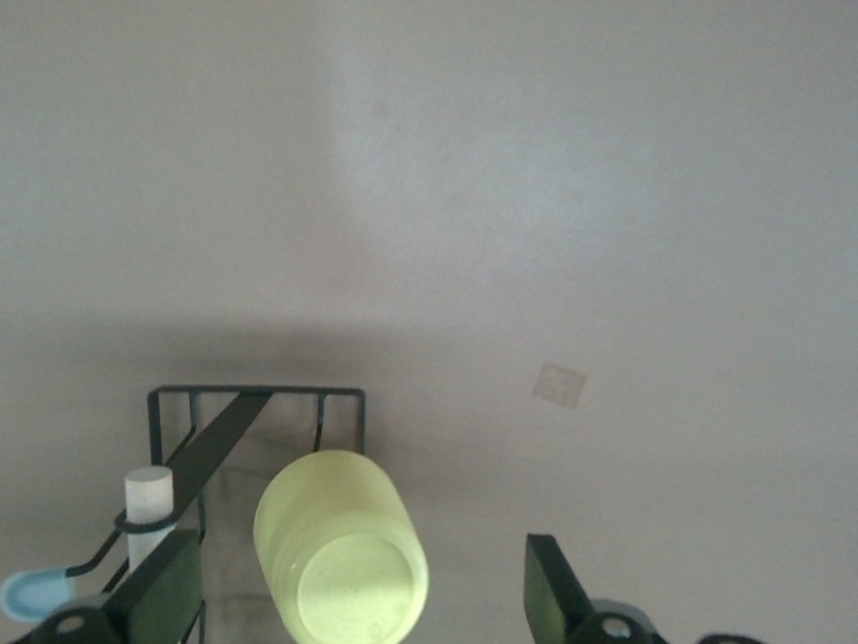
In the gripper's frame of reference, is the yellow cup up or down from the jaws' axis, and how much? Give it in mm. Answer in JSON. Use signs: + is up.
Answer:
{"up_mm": -20}
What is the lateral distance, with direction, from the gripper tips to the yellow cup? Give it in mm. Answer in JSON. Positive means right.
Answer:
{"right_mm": -10}
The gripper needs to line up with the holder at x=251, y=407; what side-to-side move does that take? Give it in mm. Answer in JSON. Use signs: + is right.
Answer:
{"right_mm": -72}
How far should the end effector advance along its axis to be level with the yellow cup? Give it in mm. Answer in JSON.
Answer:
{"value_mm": 36}
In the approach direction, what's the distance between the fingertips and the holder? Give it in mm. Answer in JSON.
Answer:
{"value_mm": 142}
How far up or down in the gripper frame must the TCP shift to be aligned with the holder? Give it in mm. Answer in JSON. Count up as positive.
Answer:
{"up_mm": 9}
